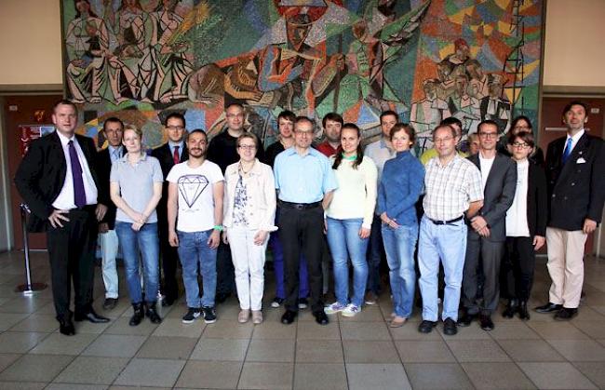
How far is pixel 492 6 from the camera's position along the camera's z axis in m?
5.25

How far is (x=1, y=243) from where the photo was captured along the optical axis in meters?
6.03

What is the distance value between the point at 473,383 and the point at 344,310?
129cm

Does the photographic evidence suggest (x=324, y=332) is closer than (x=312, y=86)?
Yes

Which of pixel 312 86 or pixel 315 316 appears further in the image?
pixel 312 86

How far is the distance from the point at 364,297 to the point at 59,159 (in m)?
2.85

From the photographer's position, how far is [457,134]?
3.63m

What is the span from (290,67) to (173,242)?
2.73m

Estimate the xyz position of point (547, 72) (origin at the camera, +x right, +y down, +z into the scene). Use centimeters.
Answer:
(310, -155, 548)

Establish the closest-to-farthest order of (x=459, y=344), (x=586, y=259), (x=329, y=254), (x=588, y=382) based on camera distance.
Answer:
(x=588, y=382), (x=459, y=344), (x=329, y=254), (x=586, y=259)

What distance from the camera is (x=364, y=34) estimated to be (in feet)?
17.1

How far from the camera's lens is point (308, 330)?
3.42 meters

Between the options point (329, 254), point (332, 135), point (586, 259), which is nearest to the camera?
point (332, 135)

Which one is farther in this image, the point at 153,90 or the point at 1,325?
the point at 153,90

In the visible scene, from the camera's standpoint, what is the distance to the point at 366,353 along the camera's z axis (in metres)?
3.04

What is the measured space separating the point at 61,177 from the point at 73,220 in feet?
1.13

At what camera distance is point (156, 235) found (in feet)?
11.7

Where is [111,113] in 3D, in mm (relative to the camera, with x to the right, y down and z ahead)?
(-2357, -1009, 5340)

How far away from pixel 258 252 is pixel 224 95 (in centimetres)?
252

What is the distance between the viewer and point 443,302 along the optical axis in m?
3.69

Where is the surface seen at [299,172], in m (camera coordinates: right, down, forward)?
(-0.03, -0.18, 3.43)

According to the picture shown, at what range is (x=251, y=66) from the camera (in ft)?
17.2

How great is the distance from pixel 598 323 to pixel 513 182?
4.78 feet
